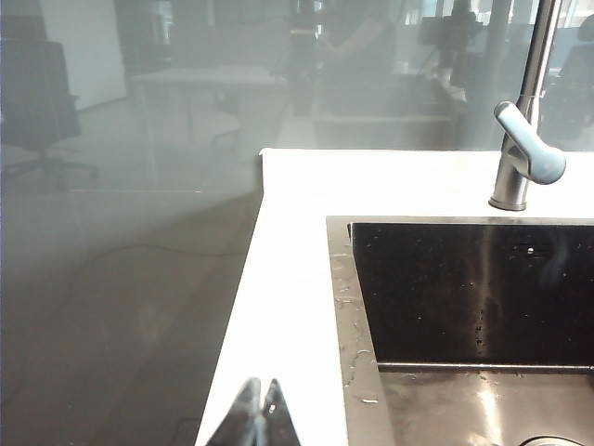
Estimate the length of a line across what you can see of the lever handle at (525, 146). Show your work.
Physical size ≈ 9.8 cm
Edges: (496, 117), (557, 178)
Size in pixels = √((557 − 496)² + (178 − 117)²) = 86 px
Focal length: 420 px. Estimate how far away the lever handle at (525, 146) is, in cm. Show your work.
Depth = focal length × physical size / size in pixels = 420 × 9.8 / 86 = 47.9 cm
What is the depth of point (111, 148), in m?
0.622
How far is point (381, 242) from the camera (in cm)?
49.5
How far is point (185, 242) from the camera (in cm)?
68.5
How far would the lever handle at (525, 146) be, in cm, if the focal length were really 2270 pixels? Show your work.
Depth = focal length × physical size / size in pixels = 2270 × 9.8 / 86 = 258.7 cm
